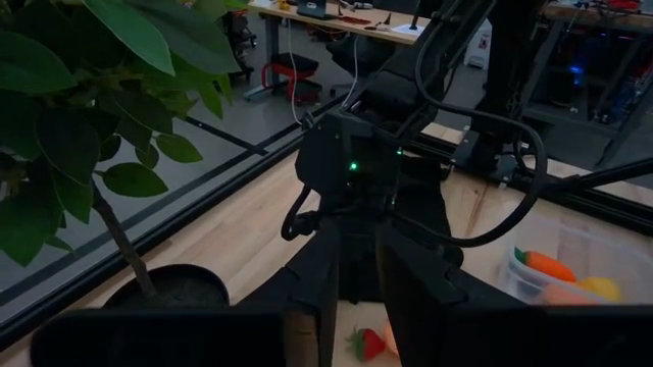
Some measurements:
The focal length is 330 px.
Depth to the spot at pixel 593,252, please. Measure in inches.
21.5 in from the camera.
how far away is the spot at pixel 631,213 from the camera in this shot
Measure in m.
0.618 m.
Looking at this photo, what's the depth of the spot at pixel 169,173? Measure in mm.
Close to 2038 mm.
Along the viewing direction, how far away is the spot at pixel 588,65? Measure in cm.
Somewhere near 254.1 cm.
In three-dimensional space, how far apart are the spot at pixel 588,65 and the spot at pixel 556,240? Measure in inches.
108.7 in or so.
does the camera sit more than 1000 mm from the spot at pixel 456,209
Nope.
